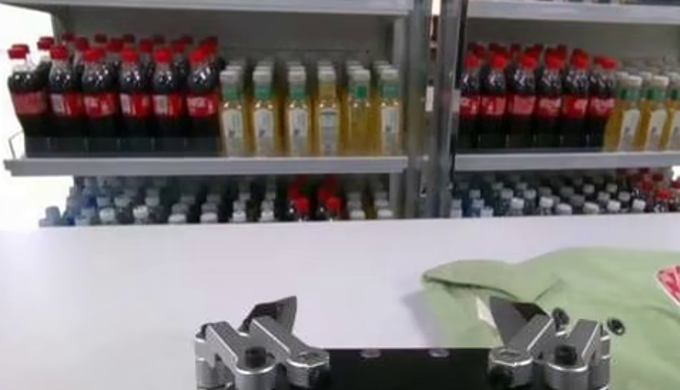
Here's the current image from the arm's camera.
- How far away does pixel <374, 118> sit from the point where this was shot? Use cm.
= 111.6
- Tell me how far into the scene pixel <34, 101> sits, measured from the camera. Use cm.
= 103.5
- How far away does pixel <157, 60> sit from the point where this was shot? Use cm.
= 104.0
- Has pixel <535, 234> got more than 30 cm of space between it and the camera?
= Yep
